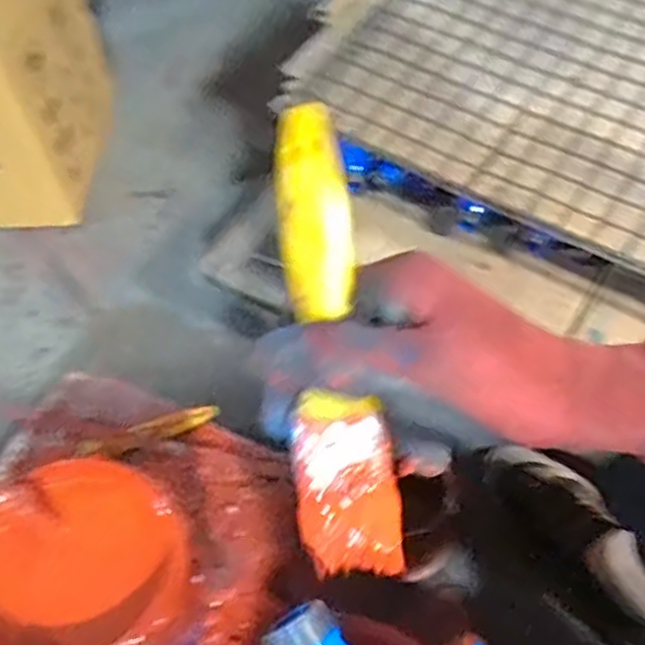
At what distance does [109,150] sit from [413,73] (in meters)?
0.498

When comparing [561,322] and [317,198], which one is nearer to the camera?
[317,198]

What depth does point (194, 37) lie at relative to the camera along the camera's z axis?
1359mm

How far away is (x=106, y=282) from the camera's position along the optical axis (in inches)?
41.08

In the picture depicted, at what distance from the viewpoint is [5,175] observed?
100.8cm

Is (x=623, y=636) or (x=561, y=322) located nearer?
(x=623, y=636)

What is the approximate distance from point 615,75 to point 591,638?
640mm

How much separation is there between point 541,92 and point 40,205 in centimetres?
69.0

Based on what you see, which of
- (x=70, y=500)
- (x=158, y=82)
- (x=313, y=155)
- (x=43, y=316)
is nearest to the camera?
(x=313, y=155)

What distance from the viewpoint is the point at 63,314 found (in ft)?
3.316

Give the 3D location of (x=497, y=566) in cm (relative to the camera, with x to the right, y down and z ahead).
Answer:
(18.0, 25.2, 74.9)

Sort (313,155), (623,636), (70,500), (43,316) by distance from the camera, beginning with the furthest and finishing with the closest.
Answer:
(43,316) → (623,636) → (70,500) → (313,155)

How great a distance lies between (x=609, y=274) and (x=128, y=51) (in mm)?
914

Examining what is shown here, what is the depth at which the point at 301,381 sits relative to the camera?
0.262 m

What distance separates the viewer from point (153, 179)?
112.9 centimetres

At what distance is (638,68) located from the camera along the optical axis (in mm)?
896

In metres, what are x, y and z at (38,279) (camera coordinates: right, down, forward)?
(-0.399, -0.060, 1.043)

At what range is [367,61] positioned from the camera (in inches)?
36.03

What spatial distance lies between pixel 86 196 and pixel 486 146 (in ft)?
1.934

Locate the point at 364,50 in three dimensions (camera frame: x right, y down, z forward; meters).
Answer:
(0.052, -0.337, 0.925)

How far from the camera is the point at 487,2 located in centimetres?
94.7

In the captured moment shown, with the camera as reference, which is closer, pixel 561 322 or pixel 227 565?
pixel 227 565

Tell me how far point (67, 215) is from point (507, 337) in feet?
3.053
